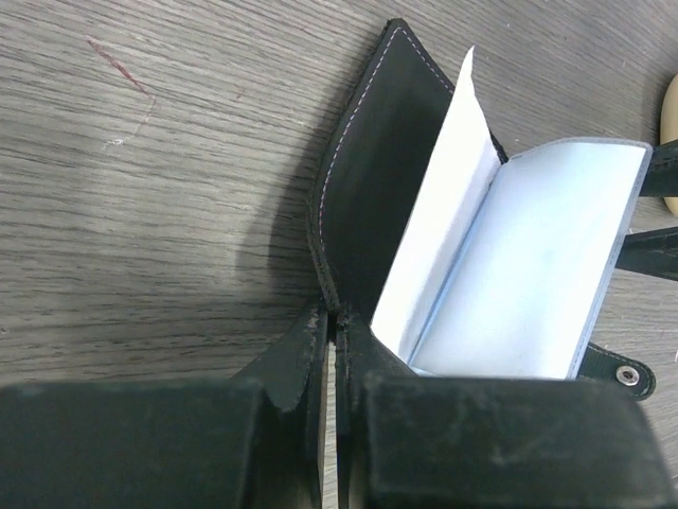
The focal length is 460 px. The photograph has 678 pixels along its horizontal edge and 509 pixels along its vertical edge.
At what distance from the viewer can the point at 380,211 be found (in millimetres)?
156

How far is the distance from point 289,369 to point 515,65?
178 mm

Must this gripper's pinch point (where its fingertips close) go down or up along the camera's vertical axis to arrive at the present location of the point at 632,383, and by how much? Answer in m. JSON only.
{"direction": "down", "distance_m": 0.041}

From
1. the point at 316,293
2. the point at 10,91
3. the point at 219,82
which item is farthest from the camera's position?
the point at 316,293

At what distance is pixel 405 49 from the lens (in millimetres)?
155

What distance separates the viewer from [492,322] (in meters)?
0.153

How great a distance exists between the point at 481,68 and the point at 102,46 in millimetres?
143

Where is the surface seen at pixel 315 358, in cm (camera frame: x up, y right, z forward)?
(-2.2, -0.5, 9.6)

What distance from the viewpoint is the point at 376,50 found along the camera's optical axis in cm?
15.0

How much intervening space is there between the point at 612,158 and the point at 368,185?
78mm

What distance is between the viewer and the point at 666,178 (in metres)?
0.150

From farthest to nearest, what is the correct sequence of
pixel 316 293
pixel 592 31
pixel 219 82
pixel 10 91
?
pixel 592 31
pixel 316 293
pixel 219 82
pixel 10 91

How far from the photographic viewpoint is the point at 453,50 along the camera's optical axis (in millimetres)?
179

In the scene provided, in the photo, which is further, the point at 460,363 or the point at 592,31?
the point at 592,31

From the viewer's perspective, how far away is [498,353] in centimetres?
14.9

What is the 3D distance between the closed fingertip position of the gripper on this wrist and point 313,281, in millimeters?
11

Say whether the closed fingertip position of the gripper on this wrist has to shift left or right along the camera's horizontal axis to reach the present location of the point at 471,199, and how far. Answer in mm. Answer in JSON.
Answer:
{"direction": "right", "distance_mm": 53}

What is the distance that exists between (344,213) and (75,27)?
0.086 meters

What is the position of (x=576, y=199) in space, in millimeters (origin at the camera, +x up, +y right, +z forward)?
(17, 76, 146)

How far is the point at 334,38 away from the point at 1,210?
0.348 feet

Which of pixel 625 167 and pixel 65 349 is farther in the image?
pixel 625 167

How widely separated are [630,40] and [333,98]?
21.3 cm

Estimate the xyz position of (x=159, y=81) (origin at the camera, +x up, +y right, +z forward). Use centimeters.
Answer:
(4.5, -4.7, 11.9)

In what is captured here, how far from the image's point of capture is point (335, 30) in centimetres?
14.8

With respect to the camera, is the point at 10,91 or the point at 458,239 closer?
the point at 10,91

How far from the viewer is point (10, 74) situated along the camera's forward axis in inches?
3.97

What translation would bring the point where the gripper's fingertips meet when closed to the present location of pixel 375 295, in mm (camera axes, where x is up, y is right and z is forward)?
(5, 16, 8)
